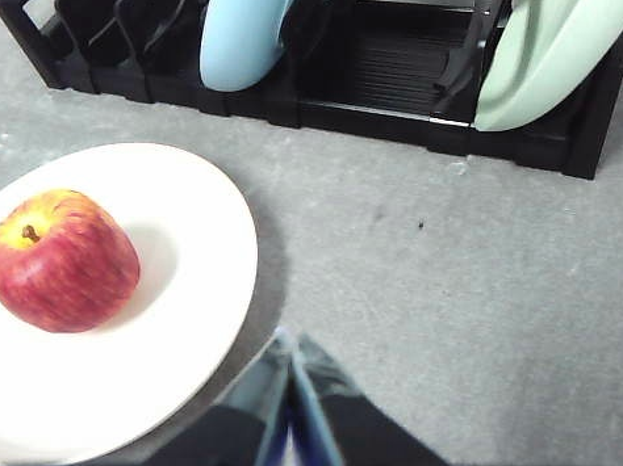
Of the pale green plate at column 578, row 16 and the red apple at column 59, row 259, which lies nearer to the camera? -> The pale green plate
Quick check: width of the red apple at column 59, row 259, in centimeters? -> Approximately 7.4 cm
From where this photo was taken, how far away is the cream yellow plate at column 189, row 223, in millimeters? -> Approximately 352 mm
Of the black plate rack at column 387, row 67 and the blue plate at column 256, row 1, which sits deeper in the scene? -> The black plate rack
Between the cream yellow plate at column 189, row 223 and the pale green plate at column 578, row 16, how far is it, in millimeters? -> Approximately 226 mm
